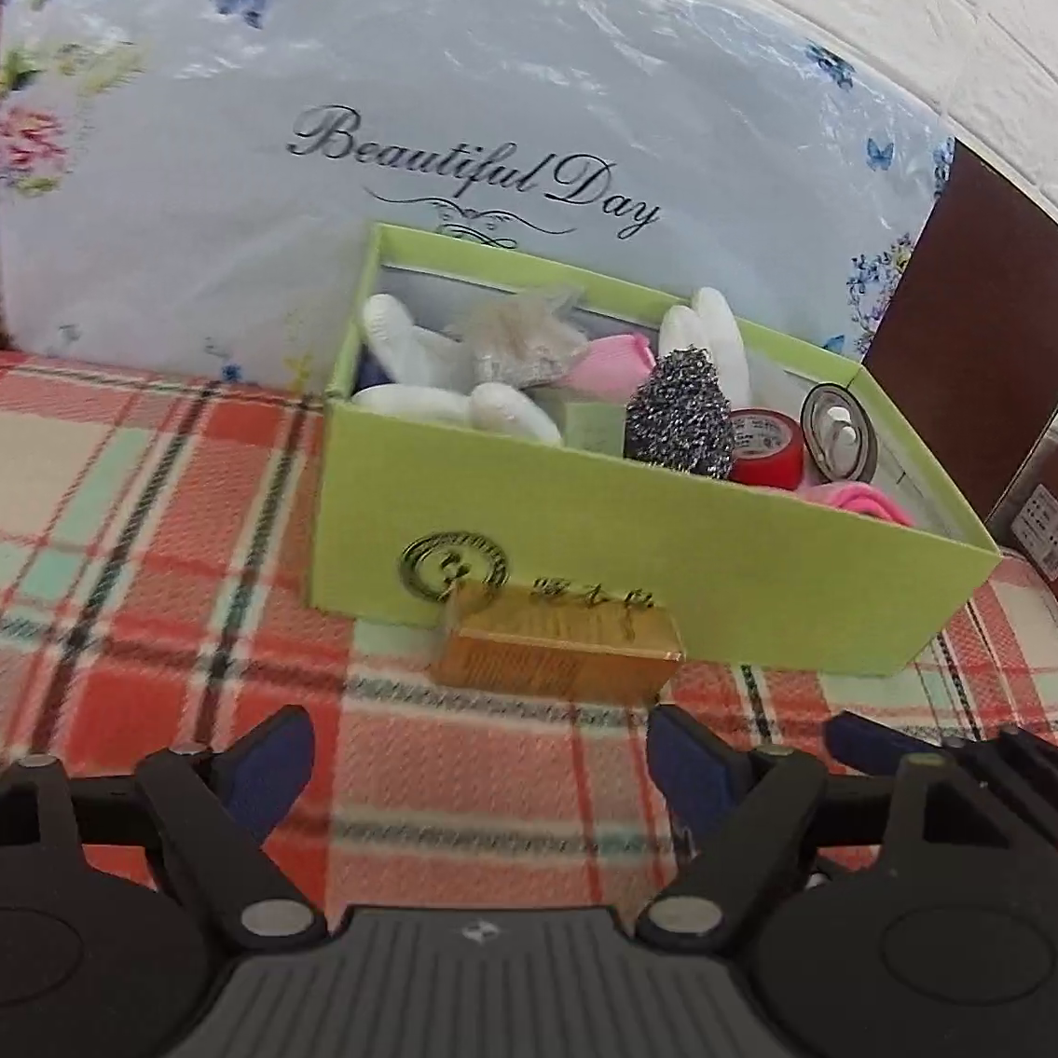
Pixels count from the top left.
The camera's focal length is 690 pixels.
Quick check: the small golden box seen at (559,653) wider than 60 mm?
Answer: No
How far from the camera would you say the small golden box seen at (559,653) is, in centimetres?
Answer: 22 cm
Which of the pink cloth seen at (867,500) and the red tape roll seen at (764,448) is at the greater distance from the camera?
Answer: The red tape roll
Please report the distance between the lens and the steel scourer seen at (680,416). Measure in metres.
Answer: 0.24 m
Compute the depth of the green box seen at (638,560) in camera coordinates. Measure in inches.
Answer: 9 in
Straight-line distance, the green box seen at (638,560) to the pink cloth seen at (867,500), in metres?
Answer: 0.09 m
